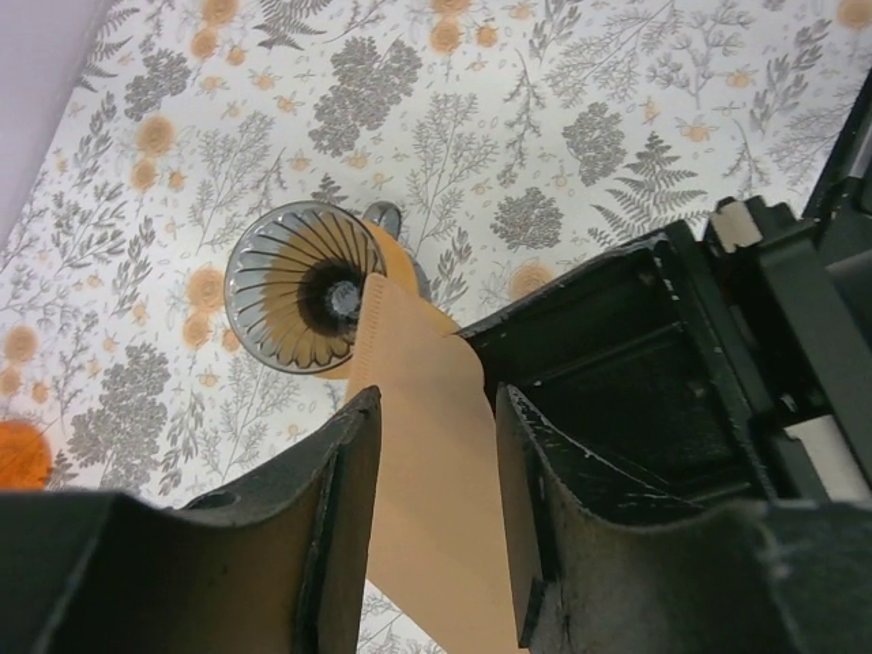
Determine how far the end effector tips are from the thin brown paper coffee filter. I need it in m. I estimate 0.056 meters.
